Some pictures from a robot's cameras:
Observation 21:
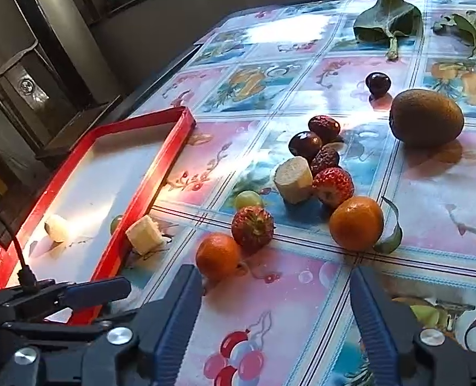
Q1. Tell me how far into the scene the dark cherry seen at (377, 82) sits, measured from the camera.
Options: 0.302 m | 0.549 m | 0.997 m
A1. 0.302 m

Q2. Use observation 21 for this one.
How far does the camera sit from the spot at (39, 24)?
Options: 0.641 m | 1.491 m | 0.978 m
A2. 1.491 m

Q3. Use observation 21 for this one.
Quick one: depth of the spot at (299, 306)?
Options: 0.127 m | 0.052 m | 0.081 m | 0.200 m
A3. 0.200 m

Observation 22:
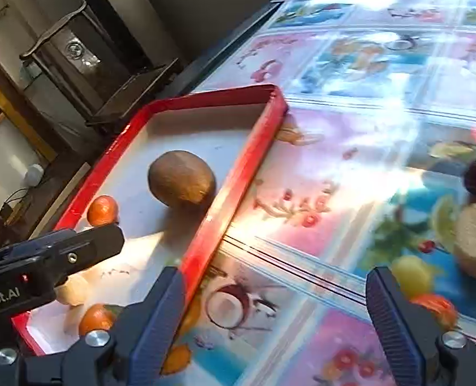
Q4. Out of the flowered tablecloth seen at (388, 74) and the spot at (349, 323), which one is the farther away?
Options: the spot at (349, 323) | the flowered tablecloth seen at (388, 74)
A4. the flowered tablecloth seen at (388, 74)

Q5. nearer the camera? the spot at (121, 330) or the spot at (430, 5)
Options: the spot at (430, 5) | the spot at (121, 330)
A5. the spot at (121, 330)

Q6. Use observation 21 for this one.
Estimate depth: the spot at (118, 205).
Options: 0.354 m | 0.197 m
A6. 0.354 m

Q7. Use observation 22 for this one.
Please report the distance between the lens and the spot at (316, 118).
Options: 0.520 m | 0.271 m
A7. 0.271 m

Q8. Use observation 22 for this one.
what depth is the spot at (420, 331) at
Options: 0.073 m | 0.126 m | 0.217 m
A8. 0.073 m

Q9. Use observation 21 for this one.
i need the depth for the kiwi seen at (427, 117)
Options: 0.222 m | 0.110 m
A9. 0.222 m

